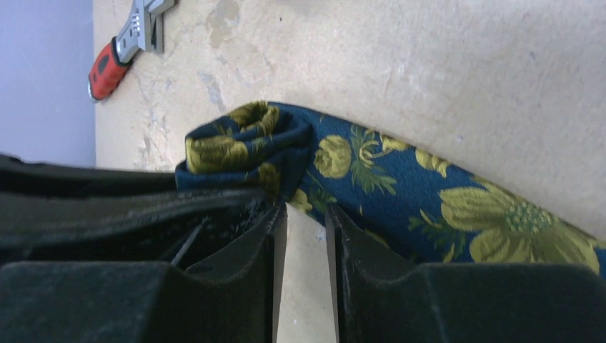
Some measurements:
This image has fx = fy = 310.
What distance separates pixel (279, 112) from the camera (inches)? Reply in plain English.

From where the picture was taken, pixel (279, 112) is about 5.8 in away.

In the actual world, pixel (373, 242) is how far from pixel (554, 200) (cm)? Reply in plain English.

The distance from pixel (373, 242) to pixel (554, 200) is 5.7 cm.

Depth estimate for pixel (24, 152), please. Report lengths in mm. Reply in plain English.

The distance between the lens and pixel (24, 152) is 425 mm.

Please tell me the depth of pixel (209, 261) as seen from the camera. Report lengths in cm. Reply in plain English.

Looking through the camera, pixel (209, 261) is about 7.9 cm away.

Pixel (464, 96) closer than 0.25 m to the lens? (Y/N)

Y

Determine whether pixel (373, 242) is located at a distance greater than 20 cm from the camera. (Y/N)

N

